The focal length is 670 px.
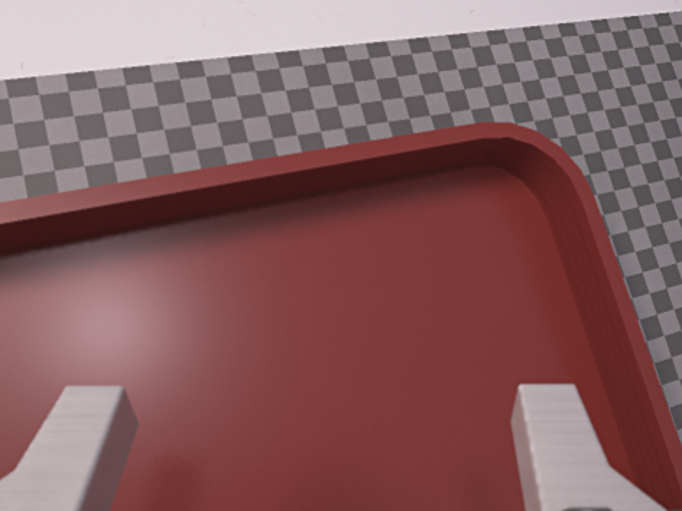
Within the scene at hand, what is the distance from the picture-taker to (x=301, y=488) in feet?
0.63

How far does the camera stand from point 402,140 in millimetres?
199

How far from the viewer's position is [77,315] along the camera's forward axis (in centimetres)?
19.0

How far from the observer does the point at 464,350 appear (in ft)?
0.69

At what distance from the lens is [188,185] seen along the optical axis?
182 mm

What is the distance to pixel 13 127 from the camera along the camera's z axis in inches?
7.93

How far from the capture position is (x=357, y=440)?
19.7 centimetres

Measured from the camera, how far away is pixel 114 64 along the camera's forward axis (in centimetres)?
21.3

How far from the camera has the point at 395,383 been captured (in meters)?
0.20
